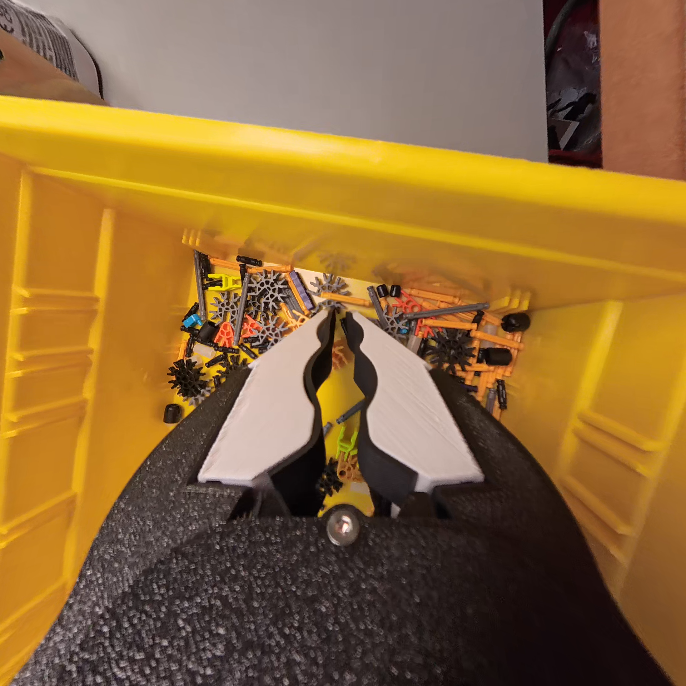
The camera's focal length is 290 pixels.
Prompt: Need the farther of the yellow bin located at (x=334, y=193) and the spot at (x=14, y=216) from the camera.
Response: The spot at (x=14, y=216), by depth.

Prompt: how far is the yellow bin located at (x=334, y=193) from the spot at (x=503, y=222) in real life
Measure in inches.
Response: approx 1.5 in

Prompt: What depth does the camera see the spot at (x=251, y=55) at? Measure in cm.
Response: The depth is 15.1 cm.

